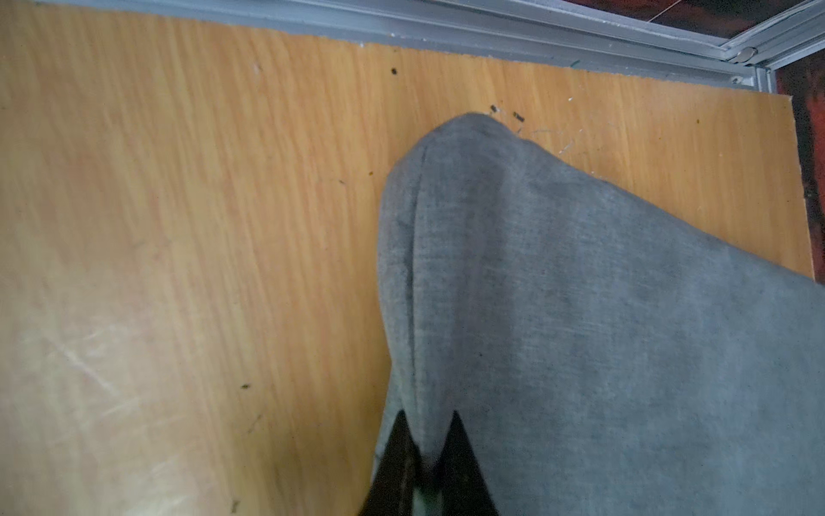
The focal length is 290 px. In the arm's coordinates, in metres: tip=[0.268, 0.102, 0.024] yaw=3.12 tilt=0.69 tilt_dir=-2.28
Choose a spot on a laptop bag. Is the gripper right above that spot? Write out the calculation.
Laptop bag: pixel (581, 312)
Going straight down, the gripper lands at: (395, 400)
Offset right in the picture: about 0.078 m
Offset up in the picture: about 0.029 m
Picture right, in the arm's axes = (cos(yaw), sin(yaw)) = (cos(3.12), sin(3.12)) = (-1.000, 0.022)
Picture up, in the arm's axes = (-sin(yaw), cos(yaw)) = (-0.022, -1.000)
Move = offset right * picture right + offset up * picture up = 0.078 * (-1.000, 0.022) + 0.029 * (-0.022, -1.000) = (-0.079, -0.027) m
Goal = tip + move = (0.268, 0.102) + (-0.079, -0.027) = (0.189, 0.075) m
Distance to move = sqrt((-0.079)^2 + (-0.027)^2) = 0.083 m
Lined up (within 0.02 m)? 0.083 >= 0.02, so no
